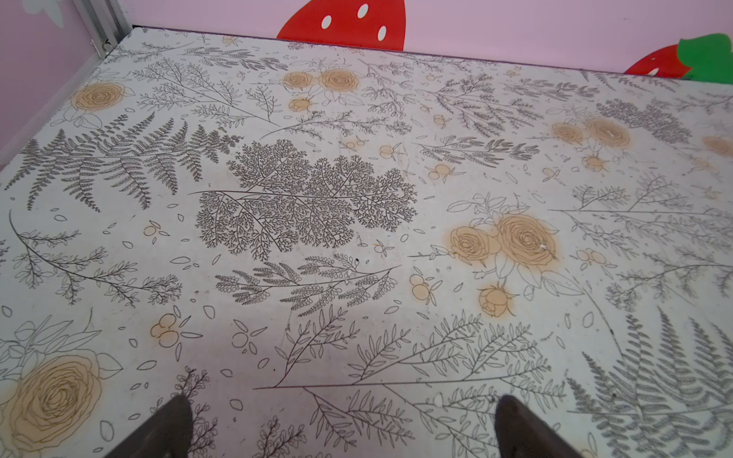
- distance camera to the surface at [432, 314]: 18 centimeters
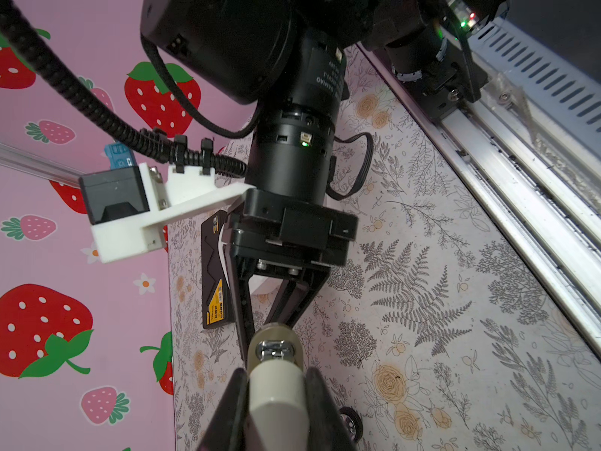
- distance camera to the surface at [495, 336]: 28 centimeters
